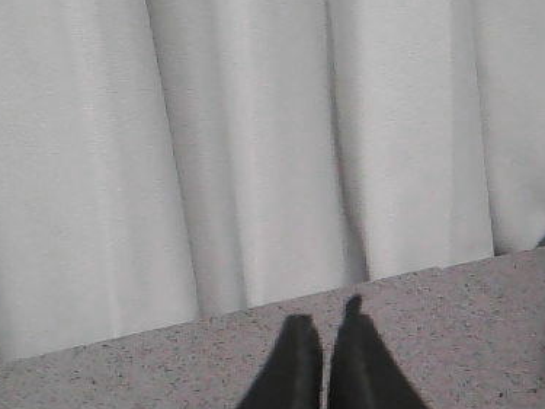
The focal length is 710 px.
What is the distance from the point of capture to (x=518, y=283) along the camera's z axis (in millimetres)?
625

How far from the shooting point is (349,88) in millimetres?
592

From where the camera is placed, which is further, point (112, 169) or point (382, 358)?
point (112, 169)

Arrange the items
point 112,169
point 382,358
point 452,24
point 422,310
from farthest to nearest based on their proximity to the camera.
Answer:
point 422,310 → point 452,24 → point 112,169 → point 382,358

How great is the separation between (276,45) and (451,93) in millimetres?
154

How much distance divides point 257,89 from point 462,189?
0.22 meters

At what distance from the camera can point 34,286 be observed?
0.58m

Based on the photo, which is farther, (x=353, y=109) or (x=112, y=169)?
(x=353, y=109)

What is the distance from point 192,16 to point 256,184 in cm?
13.8

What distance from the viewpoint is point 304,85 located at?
1.862 ft

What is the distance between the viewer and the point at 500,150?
67.7 centimetres

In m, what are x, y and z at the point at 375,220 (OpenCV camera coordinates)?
(0.092, 0.014, 0.632)

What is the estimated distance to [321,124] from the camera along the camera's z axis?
1.938 feet

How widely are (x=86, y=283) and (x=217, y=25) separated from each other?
22.5cm

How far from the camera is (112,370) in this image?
21.55 inches

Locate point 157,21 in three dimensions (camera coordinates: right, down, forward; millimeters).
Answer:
(-84, -135, 529)

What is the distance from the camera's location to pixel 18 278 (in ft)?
1.90

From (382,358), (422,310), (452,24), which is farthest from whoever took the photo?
(422,310)

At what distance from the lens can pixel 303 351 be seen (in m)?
0.10

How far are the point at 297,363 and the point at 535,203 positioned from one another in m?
0.67

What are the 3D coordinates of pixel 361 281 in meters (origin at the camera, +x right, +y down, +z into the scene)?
(0.082, 0.071, 0.664)

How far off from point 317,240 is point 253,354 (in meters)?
0.12

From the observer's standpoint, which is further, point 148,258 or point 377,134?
point 377,134
